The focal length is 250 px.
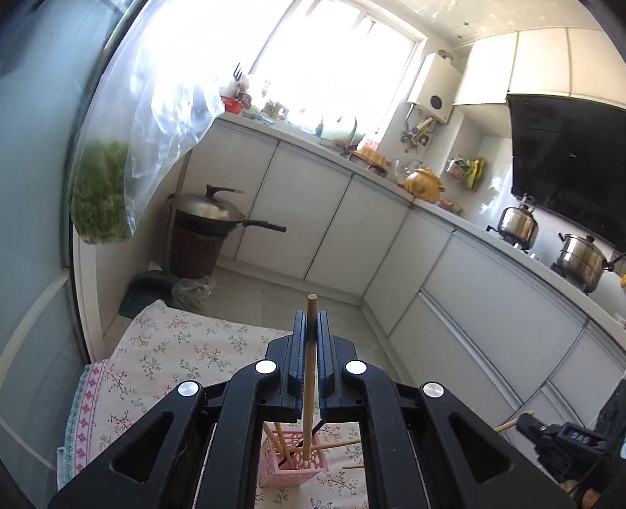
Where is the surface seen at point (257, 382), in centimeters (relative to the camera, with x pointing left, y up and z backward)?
(1.8, -4.1, -7.2)

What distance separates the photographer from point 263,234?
4.113 ft

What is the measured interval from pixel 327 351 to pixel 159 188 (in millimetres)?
1009

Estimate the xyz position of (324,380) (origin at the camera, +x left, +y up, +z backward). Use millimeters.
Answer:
(-4, -42, -76)

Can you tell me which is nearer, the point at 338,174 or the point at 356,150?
the point at 338,174

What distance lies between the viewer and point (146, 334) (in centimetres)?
42.5

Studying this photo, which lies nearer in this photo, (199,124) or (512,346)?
(199,124)

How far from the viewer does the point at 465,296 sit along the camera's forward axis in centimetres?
84.0

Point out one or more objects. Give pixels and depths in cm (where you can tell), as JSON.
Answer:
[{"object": "brown bin", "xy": [193, 253], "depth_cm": 93.5}, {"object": "wooden chopstick", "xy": [310, 382]}, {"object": "pink lattice holder", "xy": [294, 466], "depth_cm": 27.6}]

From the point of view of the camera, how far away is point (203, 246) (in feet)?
3.06

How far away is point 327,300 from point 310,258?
12.28 inches

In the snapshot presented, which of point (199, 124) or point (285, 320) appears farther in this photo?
point (285, 320)

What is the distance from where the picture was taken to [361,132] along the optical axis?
5.179ft

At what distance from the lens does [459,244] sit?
3.097 ft

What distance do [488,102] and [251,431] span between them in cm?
175.7

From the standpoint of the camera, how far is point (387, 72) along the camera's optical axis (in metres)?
1.54

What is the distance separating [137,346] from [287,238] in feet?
3.18

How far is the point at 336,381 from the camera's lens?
0.254ft
